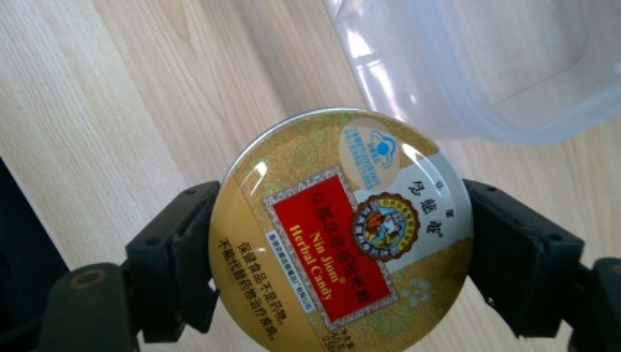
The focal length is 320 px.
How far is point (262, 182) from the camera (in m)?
0.075
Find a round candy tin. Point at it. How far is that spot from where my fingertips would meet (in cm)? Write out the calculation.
Where the fingertips would meet: at (335, 194), depth ~ 11.2 cm
Round candy tin: at (341, 229), depth ~ 7.7 cm
Forward = object depth - fingertip depth = 7.7 - 11.2 = -3.5 cm
Right of the fingertips ~ -0.1 cm
Down from the fingertips ~ 0.6 cm
Total distance = sqrt(forward**2 + right**2 + down**2) = sqrt((-3.5)**2 + (-0.1)**2 + 0.6**2) = 3.6 cm
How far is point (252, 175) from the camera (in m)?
0.075
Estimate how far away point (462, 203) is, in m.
0.079
